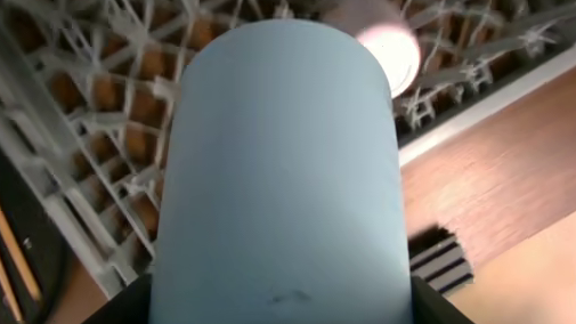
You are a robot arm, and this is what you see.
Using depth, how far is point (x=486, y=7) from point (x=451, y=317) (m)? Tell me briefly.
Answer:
The straight-line distance between point (x=486, y=7) and point (x=451, y=317) is 0.370 meters.
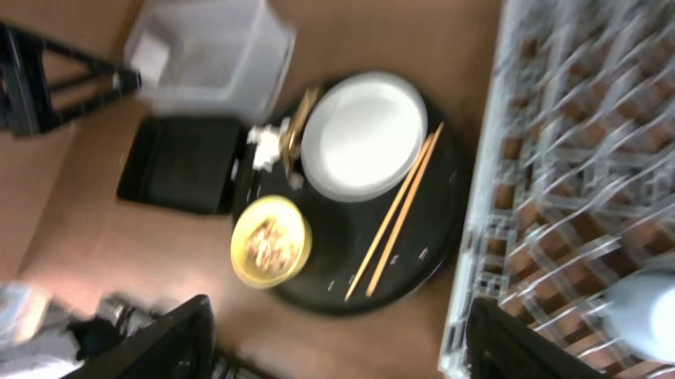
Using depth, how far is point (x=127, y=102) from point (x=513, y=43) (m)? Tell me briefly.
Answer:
The straight-line distance between point (x=127, y=102) and point (x=513, y=43) is 0.810 meters.
